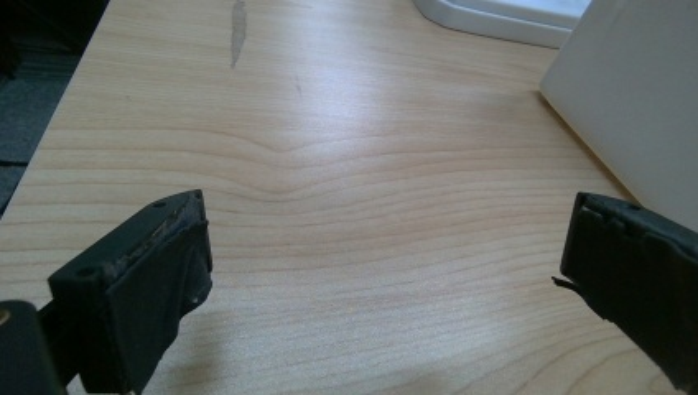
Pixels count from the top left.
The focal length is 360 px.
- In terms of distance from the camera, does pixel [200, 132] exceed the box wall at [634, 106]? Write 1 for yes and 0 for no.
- 0
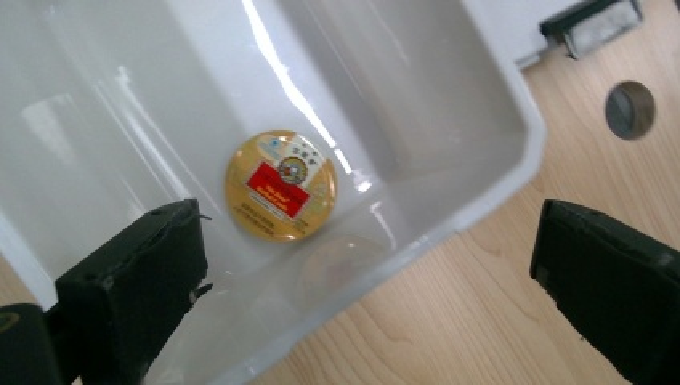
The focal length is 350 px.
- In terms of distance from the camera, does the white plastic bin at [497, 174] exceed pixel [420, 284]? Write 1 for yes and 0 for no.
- 0
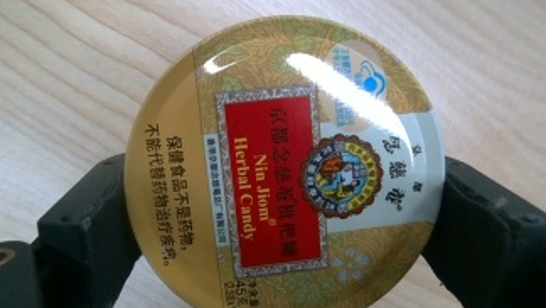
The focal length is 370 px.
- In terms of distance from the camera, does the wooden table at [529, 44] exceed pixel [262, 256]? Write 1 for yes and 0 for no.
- 1
